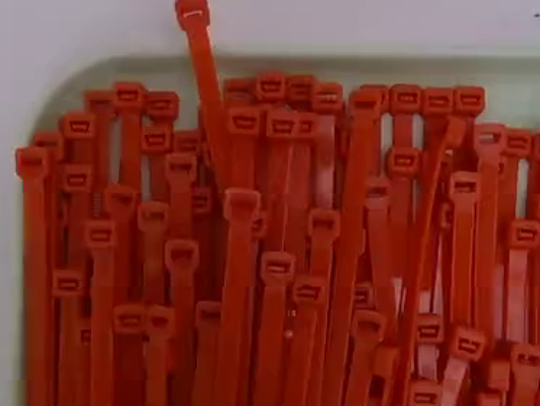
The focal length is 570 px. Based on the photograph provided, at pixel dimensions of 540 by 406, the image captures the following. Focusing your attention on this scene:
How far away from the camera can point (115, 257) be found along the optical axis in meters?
0.15

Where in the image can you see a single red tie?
(203, 83)

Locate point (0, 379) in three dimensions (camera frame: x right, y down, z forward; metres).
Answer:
(-0.080, 0.052, 0.160)

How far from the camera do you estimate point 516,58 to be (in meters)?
0.17

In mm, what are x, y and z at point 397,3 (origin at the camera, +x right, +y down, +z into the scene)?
(40, -62, 185)

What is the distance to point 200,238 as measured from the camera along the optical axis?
0.16 meters

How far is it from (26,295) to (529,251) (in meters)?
0.15

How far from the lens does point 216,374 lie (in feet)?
0.49

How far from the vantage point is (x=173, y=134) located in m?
0.17

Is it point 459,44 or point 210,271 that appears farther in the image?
point 459,44

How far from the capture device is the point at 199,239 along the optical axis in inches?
6.37

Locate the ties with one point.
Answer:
(394, 257)

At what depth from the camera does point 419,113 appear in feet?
0.58

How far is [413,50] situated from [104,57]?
0.300 ft

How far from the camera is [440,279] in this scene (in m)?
0.17

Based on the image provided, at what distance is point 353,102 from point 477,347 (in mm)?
77

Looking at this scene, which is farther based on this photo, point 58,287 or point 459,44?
point 459,44

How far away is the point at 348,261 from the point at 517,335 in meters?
0.06

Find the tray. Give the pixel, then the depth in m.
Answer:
[539, 80], 0.177 m
